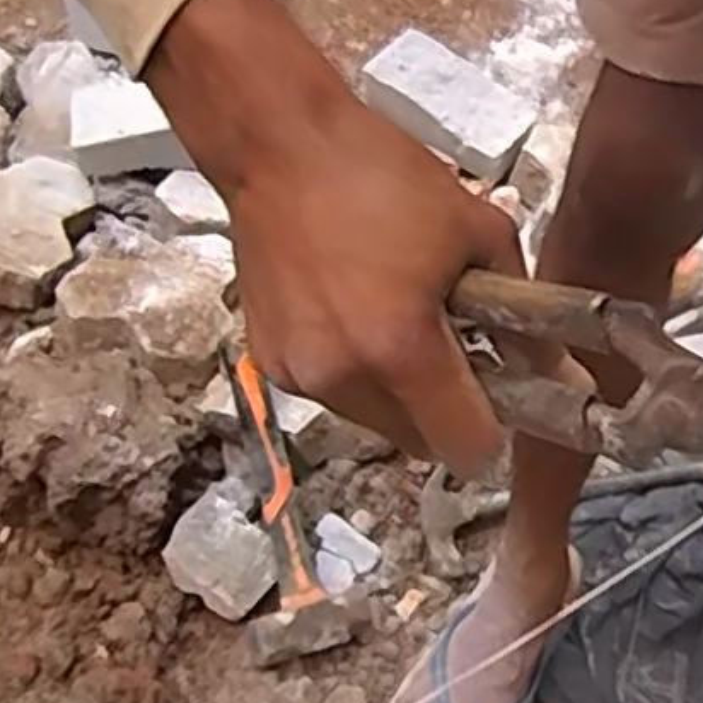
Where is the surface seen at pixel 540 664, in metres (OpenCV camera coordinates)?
(0.153, 0.253, 0.848)

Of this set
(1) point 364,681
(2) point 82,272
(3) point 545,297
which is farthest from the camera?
(2) point 82,272

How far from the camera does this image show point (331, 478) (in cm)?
97.1

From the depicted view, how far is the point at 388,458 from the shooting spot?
0.985 m

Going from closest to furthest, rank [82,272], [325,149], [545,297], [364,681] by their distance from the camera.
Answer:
[545,297], [325,149], [364,681], [82,272]

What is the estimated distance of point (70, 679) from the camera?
89.2cm

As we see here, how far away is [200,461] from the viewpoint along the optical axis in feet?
3.253

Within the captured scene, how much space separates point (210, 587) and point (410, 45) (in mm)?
736

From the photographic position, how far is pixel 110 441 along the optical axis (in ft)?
2.915

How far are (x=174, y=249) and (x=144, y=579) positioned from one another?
0.375 m

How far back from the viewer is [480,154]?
1.220m

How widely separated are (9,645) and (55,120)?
64.8cm

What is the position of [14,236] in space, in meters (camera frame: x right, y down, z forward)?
(-0.356, -0.122, 1.116)

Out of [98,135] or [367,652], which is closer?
[367,652]

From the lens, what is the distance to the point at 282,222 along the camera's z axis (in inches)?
12.95

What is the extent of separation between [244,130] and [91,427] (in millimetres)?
597

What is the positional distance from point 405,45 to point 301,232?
1033 mm

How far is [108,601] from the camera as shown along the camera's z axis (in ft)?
3.007

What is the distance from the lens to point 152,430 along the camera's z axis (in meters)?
0.928

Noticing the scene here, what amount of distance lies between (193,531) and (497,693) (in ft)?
0.934

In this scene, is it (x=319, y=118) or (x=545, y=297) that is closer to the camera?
(x=545, y=297)

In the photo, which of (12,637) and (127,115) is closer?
(12,637)

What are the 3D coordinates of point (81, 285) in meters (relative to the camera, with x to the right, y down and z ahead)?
(-0.276, -0.068, 1.077)
